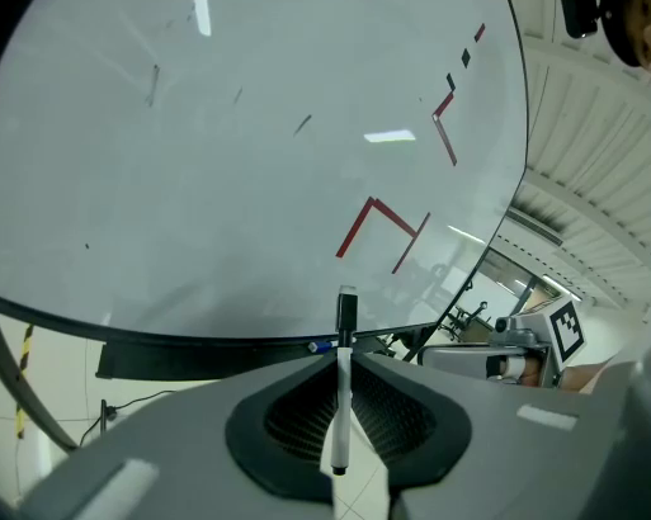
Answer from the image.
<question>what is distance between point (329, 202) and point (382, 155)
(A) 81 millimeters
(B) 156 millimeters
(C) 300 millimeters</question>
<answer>(A) 81 millimeters</answer>
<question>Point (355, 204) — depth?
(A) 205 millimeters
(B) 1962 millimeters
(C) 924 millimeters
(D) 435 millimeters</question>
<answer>(A) 205 millimeters</answer>
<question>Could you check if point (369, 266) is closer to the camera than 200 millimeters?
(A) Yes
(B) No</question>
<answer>(B) No</answer>
